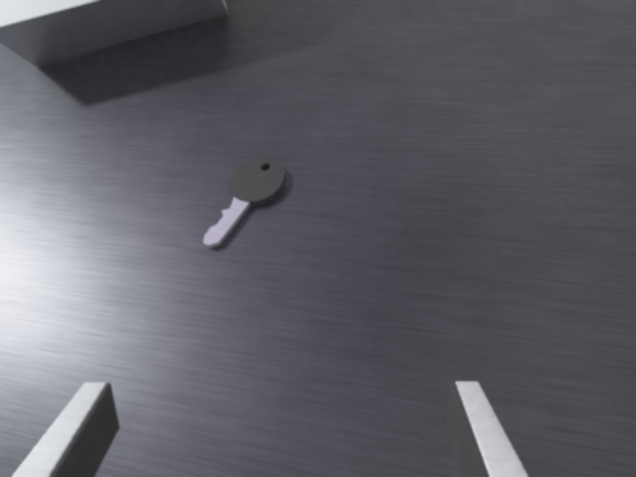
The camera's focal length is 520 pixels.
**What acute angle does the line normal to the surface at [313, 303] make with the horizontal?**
90°

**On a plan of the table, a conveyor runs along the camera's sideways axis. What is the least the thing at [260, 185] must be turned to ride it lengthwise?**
76°

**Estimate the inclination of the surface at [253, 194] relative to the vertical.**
90°

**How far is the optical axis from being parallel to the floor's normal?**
37°

